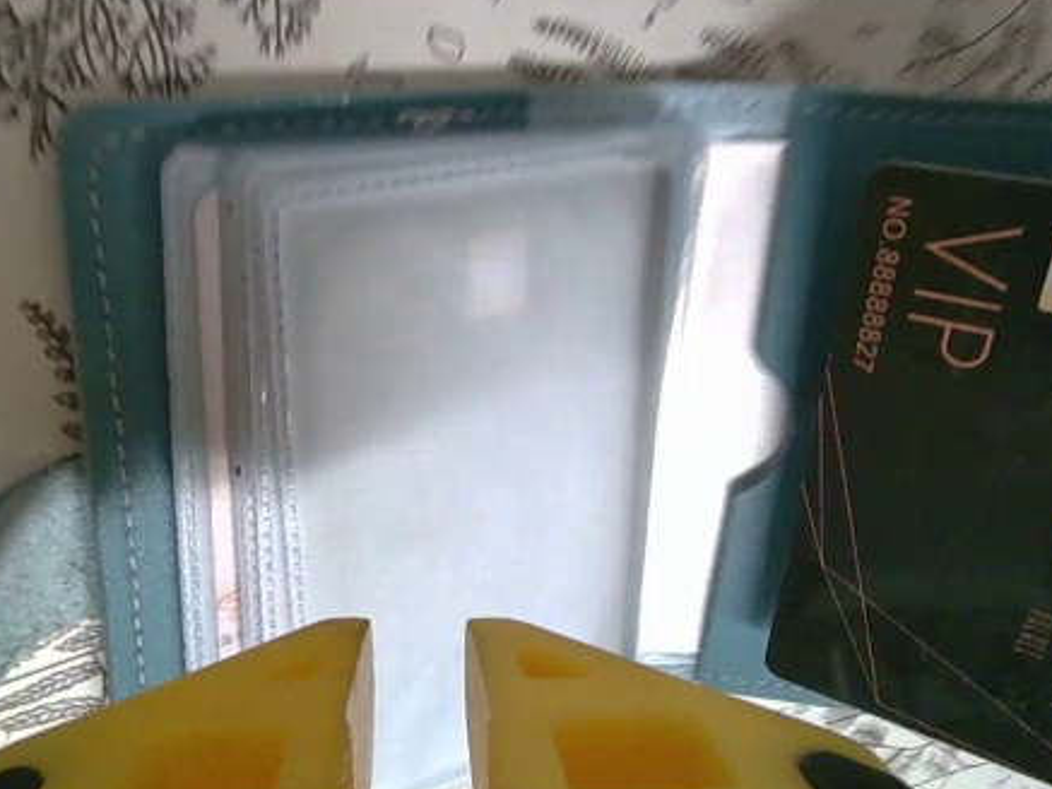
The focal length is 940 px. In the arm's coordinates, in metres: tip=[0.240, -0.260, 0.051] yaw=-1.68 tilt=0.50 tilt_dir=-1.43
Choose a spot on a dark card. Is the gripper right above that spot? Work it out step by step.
Dark card: at (985, 417)
Where the gripper would land: (318, 533)
Error right in the image ~ 0.085 m
Error up in the image ~ 0.008 m
Image right, in the arm's axes = (cos(yaw), sin(yaw)) = (cos(-1.68), sin(-1.68)) = (-0.109, -0.994)
Image up, in the arm's axes = (-sin(yaw), cos(yaw)) = (0.994, -0.109)
Move = error right * image right + error up * image up = 0.085 * (-0.109, -0.994) + 0.008 * (0.994, -0.109) = (-0.001, -0.085) m
Target = tip + move = (0.240, -0.260) + (-0.001, -0.085) = (0.239, -0.345) m
Distance to move = sqrt((-0.001)**2 + (-0.085)**2) = 0.085 m
Lined up (within 0.02 m)? 0.085 >= 0.02, so no
